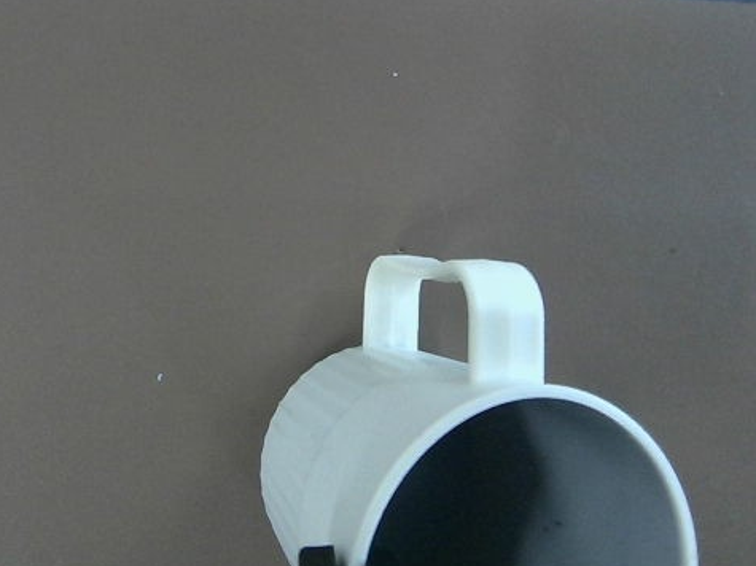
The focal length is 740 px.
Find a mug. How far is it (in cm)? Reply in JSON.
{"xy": [363, 471], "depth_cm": 16.5}
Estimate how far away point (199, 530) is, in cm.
24.6
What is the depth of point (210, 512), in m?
0.246
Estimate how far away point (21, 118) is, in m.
0.241
